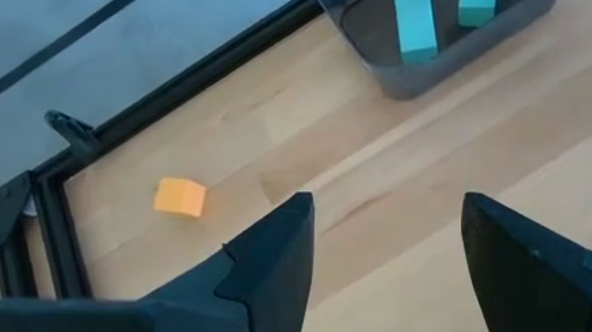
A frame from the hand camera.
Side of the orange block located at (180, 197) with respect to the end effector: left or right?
Left

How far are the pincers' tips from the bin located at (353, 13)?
36.3 cm

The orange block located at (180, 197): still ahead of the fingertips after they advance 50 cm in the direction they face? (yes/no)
No

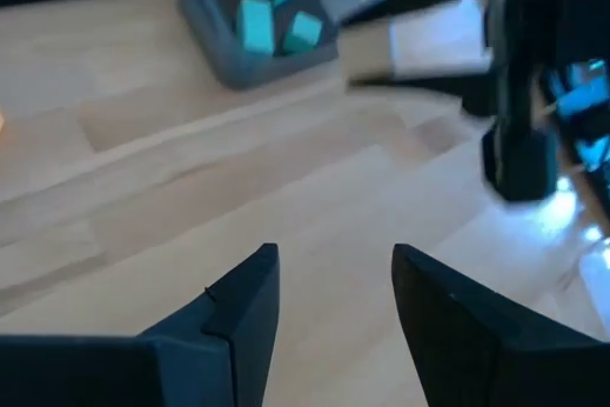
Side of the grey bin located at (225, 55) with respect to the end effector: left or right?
Left

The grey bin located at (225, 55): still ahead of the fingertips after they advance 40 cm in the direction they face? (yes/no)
No

